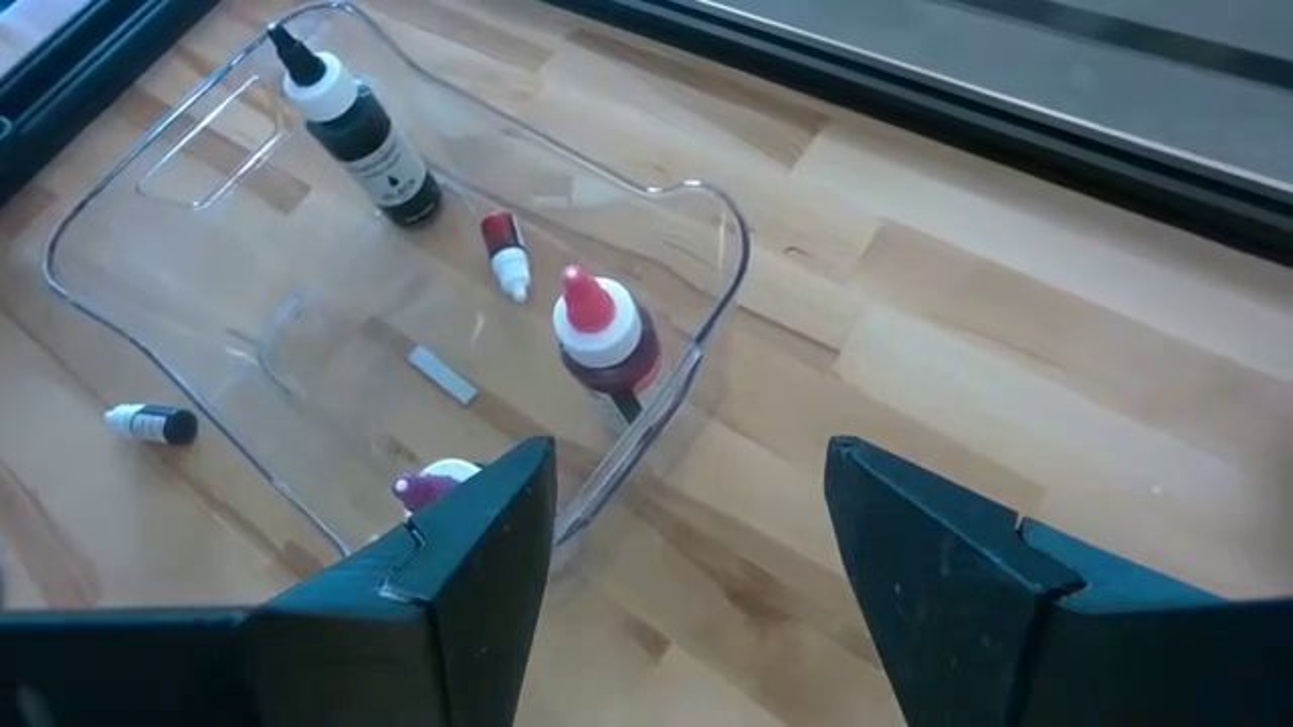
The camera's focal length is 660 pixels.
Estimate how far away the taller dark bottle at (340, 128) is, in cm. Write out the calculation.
True size ~ 3.5 cm
Opposite edges: (321, 146), (376, 96)
Size in the image = sqrt((376 - 321)**2 + (146 - 96)**2) = 74 px
Depth = focal length * true size / size in the image = 660 * 3.5 / 74 = 31.2 cm
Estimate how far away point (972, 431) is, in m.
0.28
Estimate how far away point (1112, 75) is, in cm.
37.4
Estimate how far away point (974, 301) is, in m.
0.30
